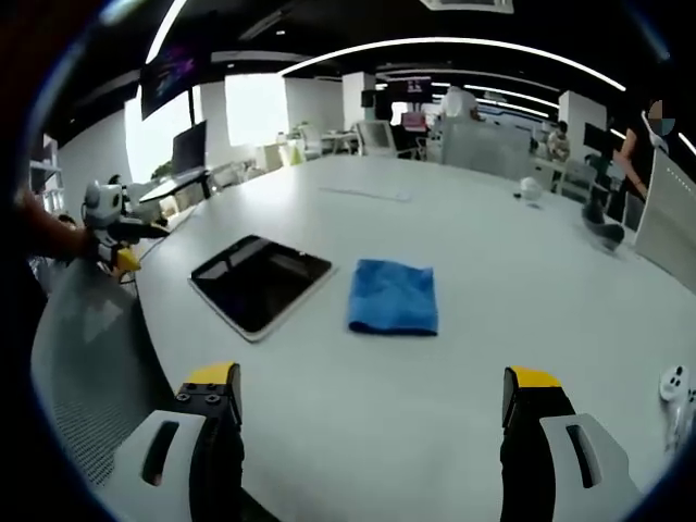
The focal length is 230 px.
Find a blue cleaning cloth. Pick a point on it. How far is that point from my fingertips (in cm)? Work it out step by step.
Where the fingertips would meet: at (382, 360), depth: about 12.8 cm
Blue cleaning cloth: at (394, 296), depth: about 26.3 cm
Ahead = object depth - fingertip depth = 26.3 - 12.8 = 13.5 cm
Right of the fingertips: about 2.4 cm
Down from the fingertips: about -2.1 cm
Distance = sqrt(ahead^2 + right^2 + down^2) = sqrt(13.5^2 + 2.4^2 + (-2.1)^2) = 13.9 cm
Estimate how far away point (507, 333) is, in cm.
21.9
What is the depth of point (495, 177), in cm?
85.2
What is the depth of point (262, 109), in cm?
419.6
